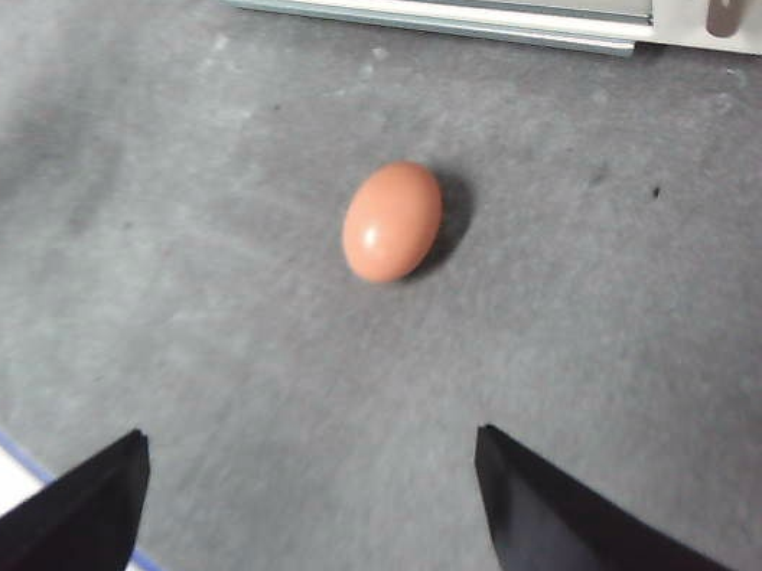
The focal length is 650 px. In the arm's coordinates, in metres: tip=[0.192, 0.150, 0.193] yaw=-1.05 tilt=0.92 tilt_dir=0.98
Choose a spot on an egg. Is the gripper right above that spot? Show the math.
Egg: at (391, 225)
Going straight down, the gripper lands at: (527, 524)
Error right in the picture ≈ -0.034 m
Error up in the picture ≈ 0.122 m
Picture right, in the arm's axes = (cos(yaw), sin(yaw)) = (cos(-1.05), sin(-1.05)) = (0.498, -0.867)
Picture up, in the arm's axes = (-sin(yaw), cos(yaw)) = (0.867, 0.498)
Move = error right × picture right + error up × picture up = -0.034 × (0.498, -0.867) + 0.122 × (0.867, 0.498) = (0.089, 0.090) m
Goal = tip + move = (0.192, 0.150) + (0.089, 0.090) = (0.281, 0.240) m
Distance to move = √(0.089² + 0.090²) = 0.127 m
Lined up (within 0.02 m)? 0.127 ≥ 0.02, so no
